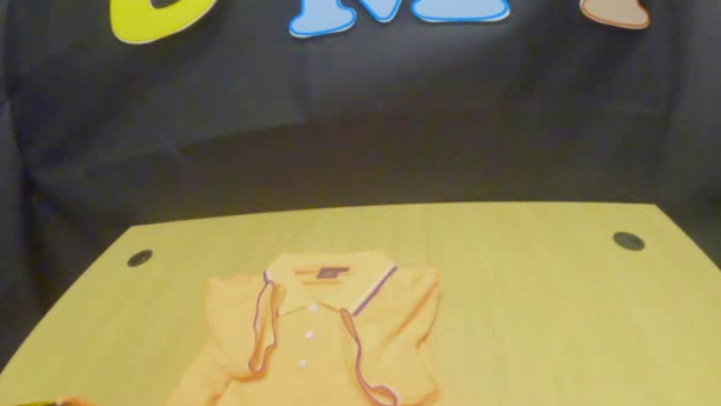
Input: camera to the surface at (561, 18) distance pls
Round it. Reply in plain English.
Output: The camera sees the surface at (561, 18) at a depth of 48 centimetres.
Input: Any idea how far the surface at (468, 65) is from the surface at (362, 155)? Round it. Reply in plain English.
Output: The straight-line distance between the surface at (468, 65) and the surface at (362, 155) is 25 centimetres.
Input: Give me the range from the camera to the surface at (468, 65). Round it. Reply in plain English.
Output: Along the camera's viewing axis, the surface at (468, 65) is 55 centimetres out.
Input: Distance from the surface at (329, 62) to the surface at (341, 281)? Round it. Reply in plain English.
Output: The real-world distance between the surface at (341, 281) and the surface at (329, 62) is approximately 40 centimetres.
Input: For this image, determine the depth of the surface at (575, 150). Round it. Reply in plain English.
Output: In camera coordinates, the surface at (575, 150) has a depth of 57 centimetres.
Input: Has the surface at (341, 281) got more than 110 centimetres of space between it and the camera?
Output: no
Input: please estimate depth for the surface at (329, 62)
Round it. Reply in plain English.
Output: The distance from the camera to the surface at (329, 62) comes out to 58 centimetres.
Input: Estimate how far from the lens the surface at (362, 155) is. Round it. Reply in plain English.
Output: The range from the camera to the surface at (362, 155) is 64 centimetres.
